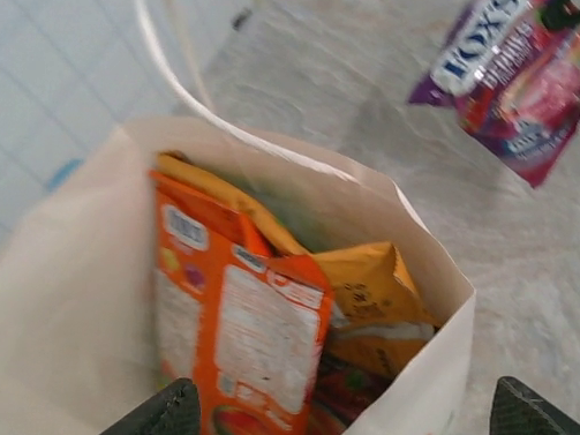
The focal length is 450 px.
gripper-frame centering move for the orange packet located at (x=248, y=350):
left: 49 millimetres; down: 81 millimetres
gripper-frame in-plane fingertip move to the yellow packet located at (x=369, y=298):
right: 12 millimetres; down: 42 millimetres
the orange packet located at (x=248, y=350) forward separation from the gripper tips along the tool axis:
113 millimetres
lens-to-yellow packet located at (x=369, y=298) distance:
206 millimetres
